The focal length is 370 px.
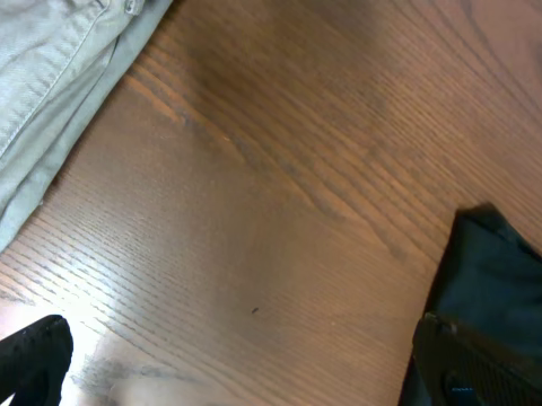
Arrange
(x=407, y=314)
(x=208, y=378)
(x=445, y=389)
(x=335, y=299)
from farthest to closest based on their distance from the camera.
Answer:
(x=407, y=314) → (x=335, y=299) → (x=208, y=378) → (x=445, y=389)

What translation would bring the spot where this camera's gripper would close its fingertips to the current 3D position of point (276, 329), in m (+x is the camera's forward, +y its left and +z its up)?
(0.236, -0.012, -0.081)

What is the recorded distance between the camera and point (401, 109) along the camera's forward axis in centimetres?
34.6

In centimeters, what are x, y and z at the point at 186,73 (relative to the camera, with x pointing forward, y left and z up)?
(29.0, 6.8, 10.4)

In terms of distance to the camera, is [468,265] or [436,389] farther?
[468,265]

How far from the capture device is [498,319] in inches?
15.40

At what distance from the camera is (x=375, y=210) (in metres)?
0.348

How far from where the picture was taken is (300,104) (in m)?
0.319

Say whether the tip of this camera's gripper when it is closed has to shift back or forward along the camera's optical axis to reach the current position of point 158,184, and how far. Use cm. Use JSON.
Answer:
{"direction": "forward", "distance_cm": 19.7}

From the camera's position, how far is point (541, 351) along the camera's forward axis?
1.336 ft

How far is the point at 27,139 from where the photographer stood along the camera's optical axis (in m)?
0.217

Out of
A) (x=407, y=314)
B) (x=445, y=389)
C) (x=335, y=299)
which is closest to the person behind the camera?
(x=445, y=389)

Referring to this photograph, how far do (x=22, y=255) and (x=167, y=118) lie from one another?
0.508ft

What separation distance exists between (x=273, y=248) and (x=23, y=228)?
201mm

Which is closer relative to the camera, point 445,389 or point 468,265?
point 445,389

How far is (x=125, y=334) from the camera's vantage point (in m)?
0.295

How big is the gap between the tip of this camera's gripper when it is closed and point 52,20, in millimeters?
214

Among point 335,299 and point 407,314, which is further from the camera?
point 407,314

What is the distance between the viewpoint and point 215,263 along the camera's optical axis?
310 millimetres

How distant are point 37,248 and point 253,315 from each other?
185mm

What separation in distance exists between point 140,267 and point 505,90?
38.3 cm

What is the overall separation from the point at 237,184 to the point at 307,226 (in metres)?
0.074

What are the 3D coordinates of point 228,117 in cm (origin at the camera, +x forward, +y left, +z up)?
(30.3, 3.5, 7.1)

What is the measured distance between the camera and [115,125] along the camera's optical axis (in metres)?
0.279

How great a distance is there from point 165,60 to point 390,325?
315 millimetres

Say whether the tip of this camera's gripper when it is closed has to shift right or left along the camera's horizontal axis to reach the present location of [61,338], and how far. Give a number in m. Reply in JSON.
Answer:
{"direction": "left", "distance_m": 0.044}

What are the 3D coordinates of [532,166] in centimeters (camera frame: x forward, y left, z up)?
(39.3, -26.7, 3.8)
